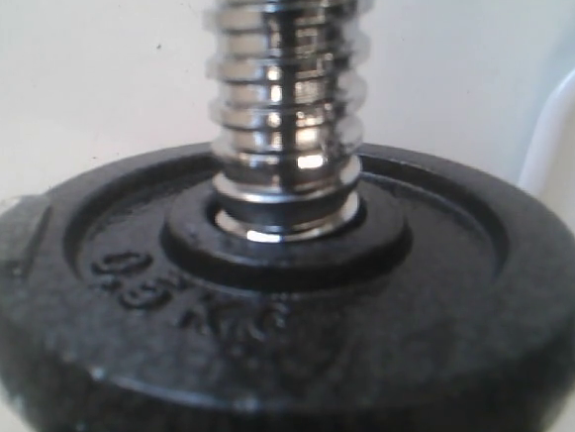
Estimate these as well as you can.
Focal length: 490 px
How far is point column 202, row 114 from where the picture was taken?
I'd say 16.9 centimeters.
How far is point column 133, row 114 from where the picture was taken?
I'd say 17.2 centimeters.
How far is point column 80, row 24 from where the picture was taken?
I'd say 17.1 centimeters.
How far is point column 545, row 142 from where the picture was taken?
I'd say 15.7 centimeters.
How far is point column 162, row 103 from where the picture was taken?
I'd say 17.0 centimeters.
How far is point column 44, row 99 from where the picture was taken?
I'd say 17.7 centimeters.
